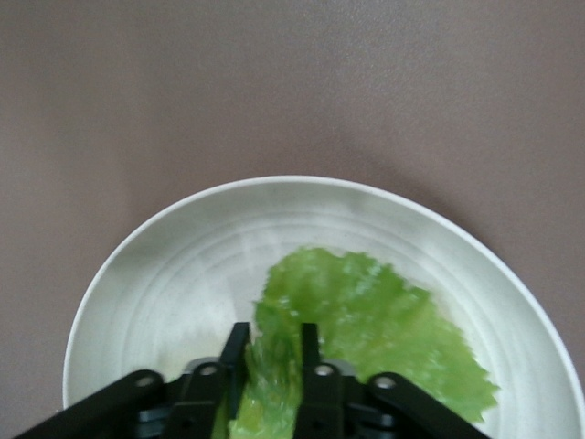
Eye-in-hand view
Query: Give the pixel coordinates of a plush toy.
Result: I can't tell, because I don't see any plush toy.
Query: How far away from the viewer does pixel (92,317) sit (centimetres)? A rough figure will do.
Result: 16 centimetres
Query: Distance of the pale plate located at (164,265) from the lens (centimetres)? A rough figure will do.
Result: 17 centimetres
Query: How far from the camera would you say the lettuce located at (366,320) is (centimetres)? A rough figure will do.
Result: 15 centimetres
